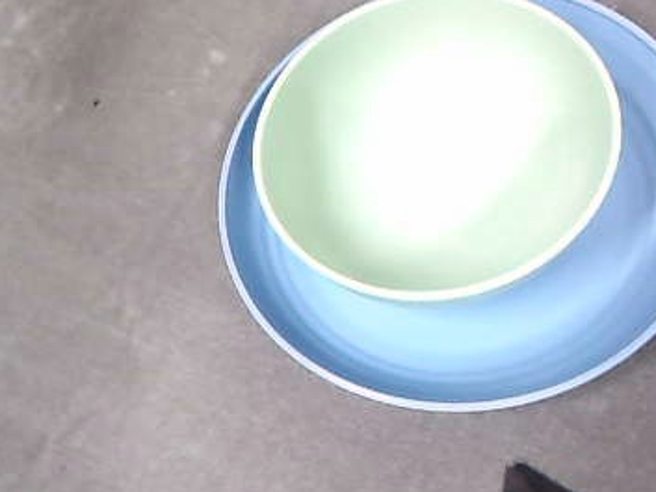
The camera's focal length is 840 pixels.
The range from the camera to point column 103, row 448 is 356 mm.
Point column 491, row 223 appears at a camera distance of 365 mm.
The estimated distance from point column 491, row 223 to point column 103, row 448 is 194 mm.
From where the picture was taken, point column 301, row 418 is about 349 mm away.
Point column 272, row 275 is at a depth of 368 mm.
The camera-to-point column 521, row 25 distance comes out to 346 mm.
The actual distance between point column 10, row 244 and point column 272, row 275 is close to 141 mm.
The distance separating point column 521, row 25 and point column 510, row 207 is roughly 73 mm.
